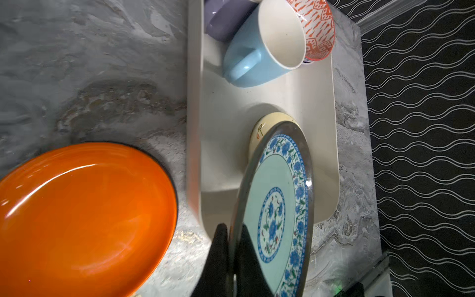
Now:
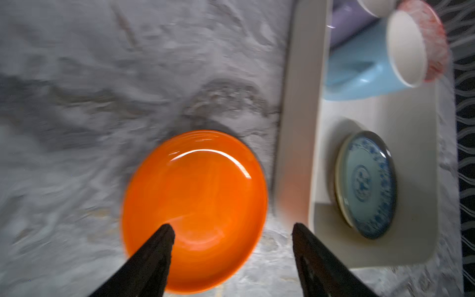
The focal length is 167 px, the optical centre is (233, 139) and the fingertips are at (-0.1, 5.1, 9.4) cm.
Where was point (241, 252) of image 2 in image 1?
[151, 260]
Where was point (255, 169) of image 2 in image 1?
[158, 173]
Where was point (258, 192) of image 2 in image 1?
[164, 196]
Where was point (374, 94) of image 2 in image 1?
[271, 79]
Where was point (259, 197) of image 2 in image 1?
[166, 201]
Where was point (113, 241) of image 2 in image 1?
out of view
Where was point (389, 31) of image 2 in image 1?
[260, 16]
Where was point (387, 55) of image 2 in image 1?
[262, 41]
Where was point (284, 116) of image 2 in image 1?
[187, 111]
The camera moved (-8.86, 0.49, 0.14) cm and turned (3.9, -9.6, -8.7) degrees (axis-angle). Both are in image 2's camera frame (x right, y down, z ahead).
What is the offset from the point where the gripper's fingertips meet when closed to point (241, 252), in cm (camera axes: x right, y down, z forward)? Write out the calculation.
In image 1: (151, 260)
Lens distortion: small
With the camera's turn undone = (151, 260) rotated by (-3.9, 9.6, 8.7) degrees = (163, 257)
Parallax in x = 163 - 241 = -78 px
Pixels from centre = 163 - 233 = -70 px
Depth = (focal length * move right - pixels from centre * move ahead) / parallax = (167 * (-8.86) - (-70) * 0.14) / (-78) = (-1479.62 - (-9.8)) / (-78) = -1469.82 / (-78) = 18.8 cm
Right of the camera: about 0.9 cm
Down from the camera: about 12.0 cm
Offset = (right, down, depth) - fingertips = (0.9, 12.0, 18.8) - (-0.1, 5.1, 9.4) = (1.0, 6.9, 9.4) cm
Between the fingers? no
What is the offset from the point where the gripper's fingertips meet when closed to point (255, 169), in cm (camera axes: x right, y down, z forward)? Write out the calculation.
In image 1: (158, 173)
Lens distortion: small
With the camera's turn undone = (158, 173) rotated by (-3.9, 9.6, 8.7) degrees = (184, 173)
Parallax in x = 184 - 255 = -71 px
Pixels from centre = 184 - 233 = -49 px
Depth = (focal length * move right - pixels from centre * move ahead) / parallax = (167 * (-8.86) - (-49) * 0.14) / (-71) = (-1479.62 - (-6.86)) / (-71) = -1472.76 / (-71) = 20.7 cm
Right of the camera: about 2.7 cm
Down from the camera: about 3.5 cm
Offset = (right, down, depth) - fingertips = (2.7, 3.5, 20.7) - (-0.1, 5.1, 9.4) = (2.8, -1.6, 11.3) cm
Between the fingers? no
